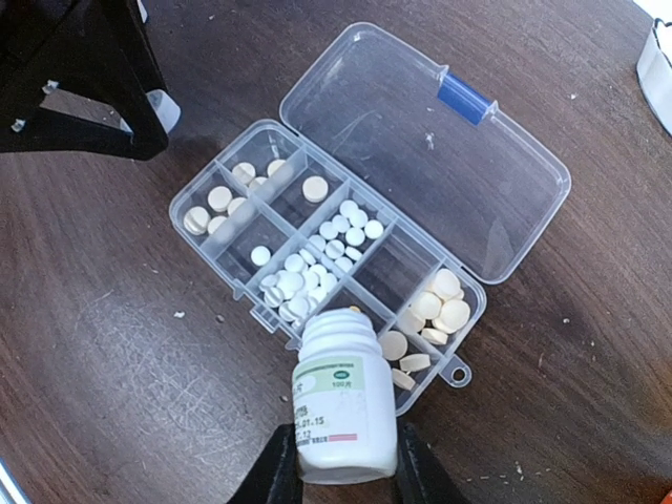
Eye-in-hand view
the white pill bottle near [341, 403] distance from lens:
8.0 centimetres.
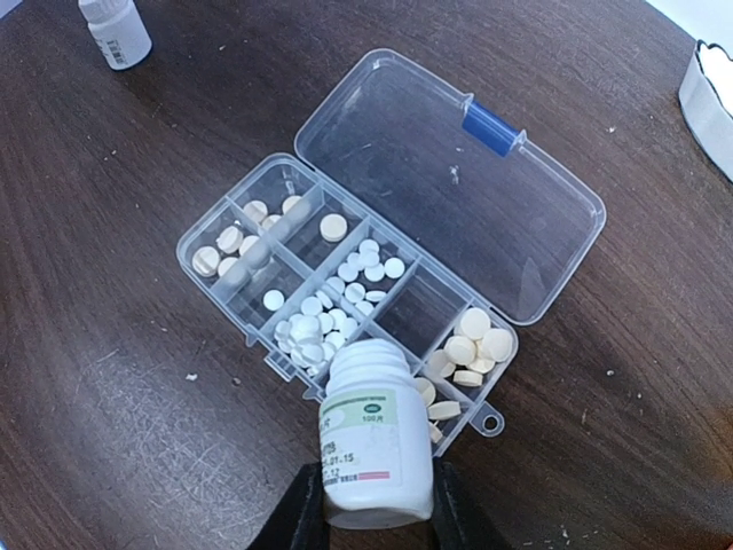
the small white bottle near [372, 447] distance from lens:
7.9 centimetres.
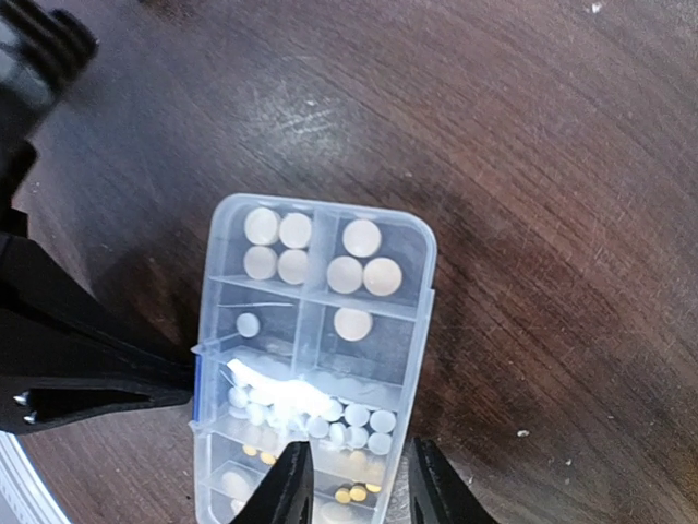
the pill box near [316, 293] distance from lens:
11.2 centimetres.
